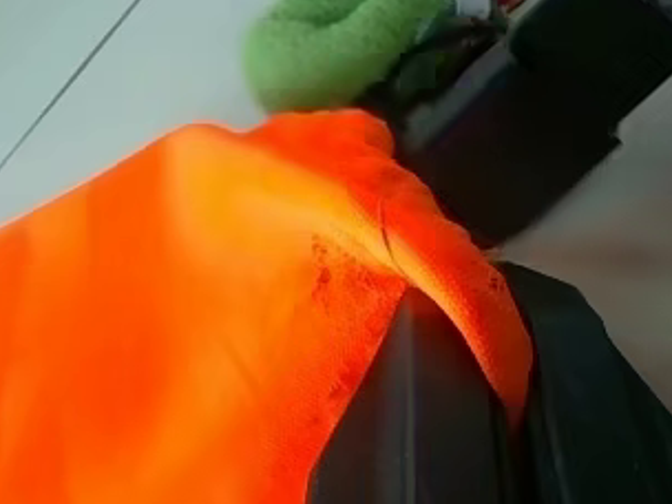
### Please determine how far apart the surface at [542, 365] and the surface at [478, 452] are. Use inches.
0.4

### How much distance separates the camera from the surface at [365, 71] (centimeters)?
18.5

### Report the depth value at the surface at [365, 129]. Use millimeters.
118

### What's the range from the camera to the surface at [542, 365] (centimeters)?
7.1

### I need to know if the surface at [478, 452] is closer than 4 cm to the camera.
no

